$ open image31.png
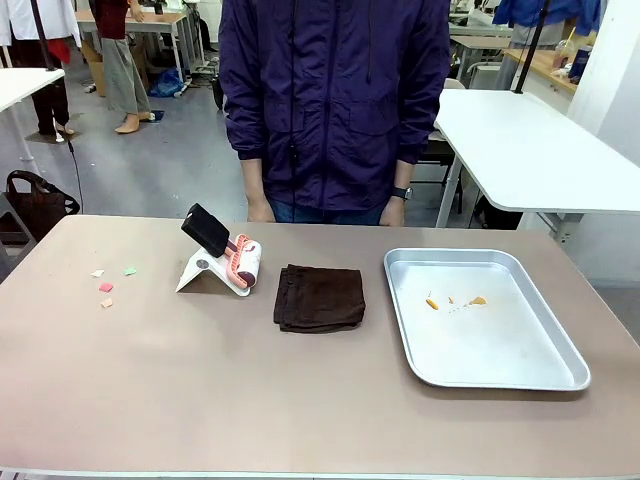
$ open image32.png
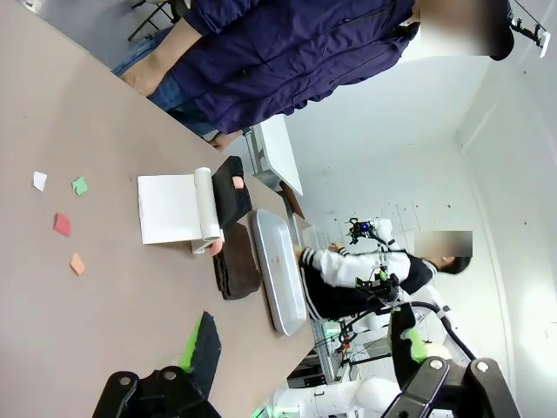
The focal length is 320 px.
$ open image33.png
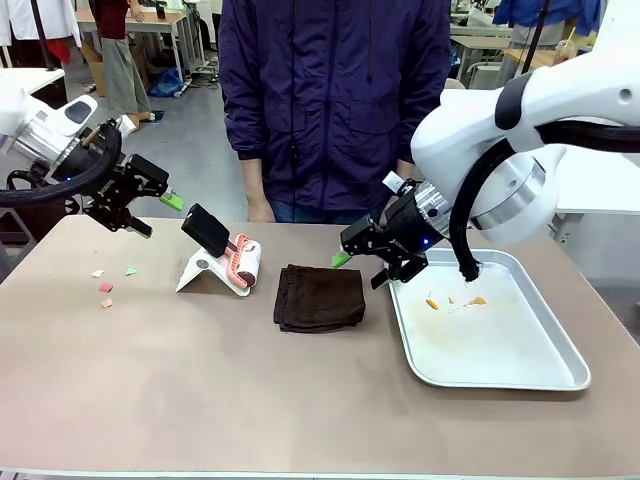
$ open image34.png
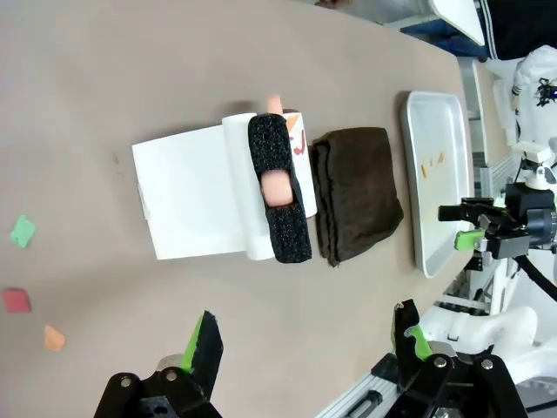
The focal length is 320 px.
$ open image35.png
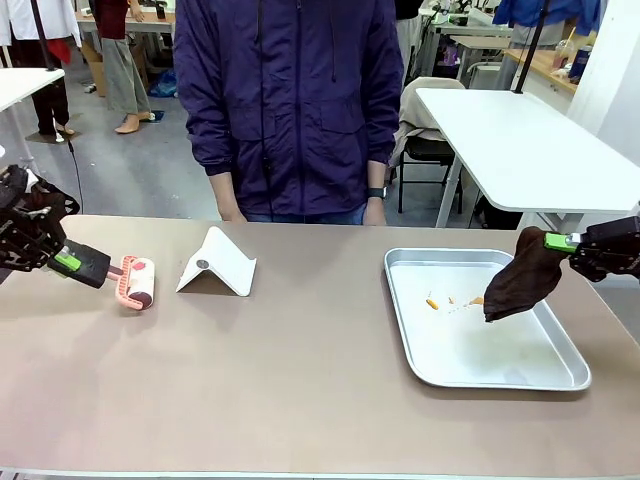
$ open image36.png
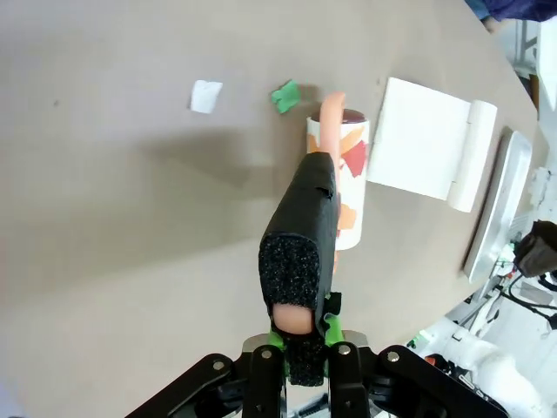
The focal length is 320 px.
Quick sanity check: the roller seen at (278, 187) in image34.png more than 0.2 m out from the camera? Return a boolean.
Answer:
False
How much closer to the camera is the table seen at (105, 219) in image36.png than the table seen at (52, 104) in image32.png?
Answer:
0.12 m.
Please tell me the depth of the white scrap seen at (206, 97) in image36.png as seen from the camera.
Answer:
0.18 m.
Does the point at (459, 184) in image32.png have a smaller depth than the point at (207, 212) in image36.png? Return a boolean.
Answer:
False
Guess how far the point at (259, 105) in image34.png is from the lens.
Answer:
0.32 m.
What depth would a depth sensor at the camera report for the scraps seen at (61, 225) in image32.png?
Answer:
0.28 m.
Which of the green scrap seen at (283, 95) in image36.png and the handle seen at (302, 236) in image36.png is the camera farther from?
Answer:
The green scrap.
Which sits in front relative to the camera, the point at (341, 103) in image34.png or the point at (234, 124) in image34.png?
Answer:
The point at (234, 124) in image34.png.
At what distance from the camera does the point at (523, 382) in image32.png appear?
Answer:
2.58 m.
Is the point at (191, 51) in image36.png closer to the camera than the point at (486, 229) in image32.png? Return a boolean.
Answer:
True
